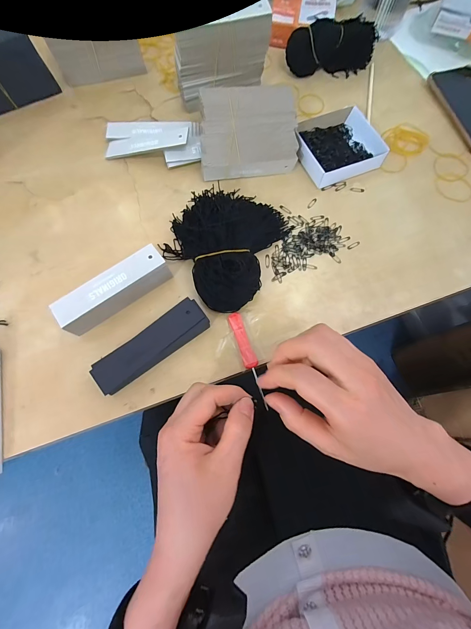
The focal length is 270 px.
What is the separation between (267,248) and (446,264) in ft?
0.766

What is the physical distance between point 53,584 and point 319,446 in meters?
1.162

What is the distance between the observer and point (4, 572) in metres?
0.833

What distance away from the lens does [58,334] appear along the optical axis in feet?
1.021

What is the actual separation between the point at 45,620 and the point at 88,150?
4.210 ft

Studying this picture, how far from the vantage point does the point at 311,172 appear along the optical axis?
385 mm

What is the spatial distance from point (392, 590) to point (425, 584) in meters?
0.032

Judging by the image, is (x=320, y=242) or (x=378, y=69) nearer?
(x=320, y=242)

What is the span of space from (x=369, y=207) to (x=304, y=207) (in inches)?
3.59

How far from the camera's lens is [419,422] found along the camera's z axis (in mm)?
215

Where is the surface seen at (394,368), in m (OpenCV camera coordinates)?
(0.581, 0.197, 0.999)

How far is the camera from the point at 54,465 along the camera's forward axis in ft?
3.054

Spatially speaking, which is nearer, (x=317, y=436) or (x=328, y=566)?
(x=317, y=436)

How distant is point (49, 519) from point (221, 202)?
1.147 meters

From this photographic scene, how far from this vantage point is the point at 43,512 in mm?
894

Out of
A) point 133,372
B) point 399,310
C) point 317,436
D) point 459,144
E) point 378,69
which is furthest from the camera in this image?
point 378,69

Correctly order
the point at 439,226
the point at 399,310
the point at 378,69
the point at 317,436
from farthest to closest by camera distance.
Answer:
the point at 378,69, the point at 439,226, the point at 399,310, the point at 317,436

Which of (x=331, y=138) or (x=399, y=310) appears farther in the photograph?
(x=331, y=138)

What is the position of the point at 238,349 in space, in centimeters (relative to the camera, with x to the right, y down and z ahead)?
(0.3, 3.9, 30.6)

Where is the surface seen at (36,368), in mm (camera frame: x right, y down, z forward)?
(-217, 59, 298)

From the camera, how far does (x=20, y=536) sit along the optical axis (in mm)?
862

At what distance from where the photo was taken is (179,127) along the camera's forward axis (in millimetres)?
410

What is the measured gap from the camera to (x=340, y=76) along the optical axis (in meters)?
0.470
